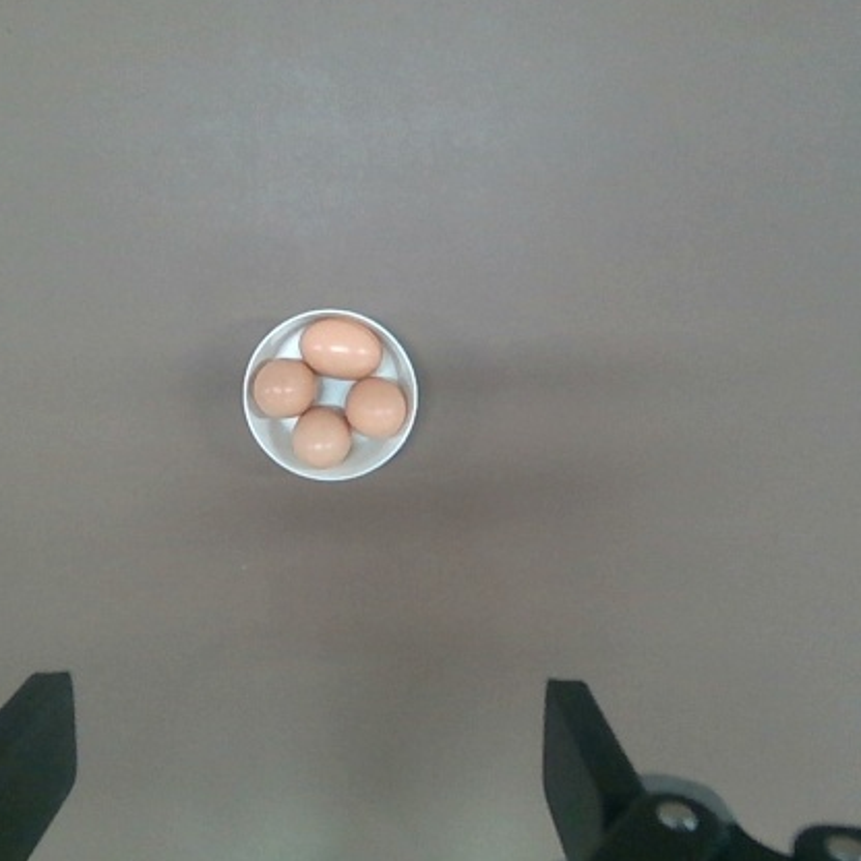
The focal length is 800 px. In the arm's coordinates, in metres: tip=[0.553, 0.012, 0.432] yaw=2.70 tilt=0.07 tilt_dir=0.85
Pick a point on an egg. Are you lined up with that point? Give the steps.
Egg: pixel (338, 348)
Where the gripper would land: (359, 383)
Error right in the picture ≈ -0.013 m
Error up in the picture ≈ 0.026 m
Picture right, in the arm's axes = (cos(yaw), sin(yaw)) = (cos(2.70), sin(2.70)) = (-0.904, 0.427)
Picture up, in the arm's axes = (-sin(yaw), cos(yaw)) = (-0.427, -0.904)
Move = error right × picture right + error up × picture up = -0.013 × (-0.904, 0.427) + 0.026 × (-0.427, -0.904) = (0.001, -0.029) m
Goal = tip + move = (0.553, 0.012) + (0.001, -0.029) = (0.554, -0.017) m
Distance to move = √(0.001² + (-0.029)²) = 0.029 m
Lined up (within 0.02 m)? 0.029 ≥ 0.02, so no
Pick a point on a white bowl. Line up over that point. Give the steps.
White bowl: pixel (367, 454)
Where the gripper would land: (359, 383)
Error right in the picture ≈ 0.006 m
Error up in the picture ≈ -0.049 m
Picture right, in the arm's axes = (cos(yaw), sin(yaw)) = (cos(2.70), sin(2.70)) = (-0.904, 0.427)
Picture up, in the arm's axes = (-sin(yaw), cos(yaw)) = (-0.427, -0.904)
Move = error right × picture right + error up × picture up = 0.006 × (-0.904, 0.427) + (-0.049) × (-0.427, -0.904) = (0.015, 0.047) m
Goal = tip + move = (0.553, 0.012) + (0.015, 0.047) = (0.568, 0.059) m
Distance to move = √(0.015² + 0.047²) = 0.049 m
Lined up already (within 0.02 m)? 0.049 ≥ 0.02, so no
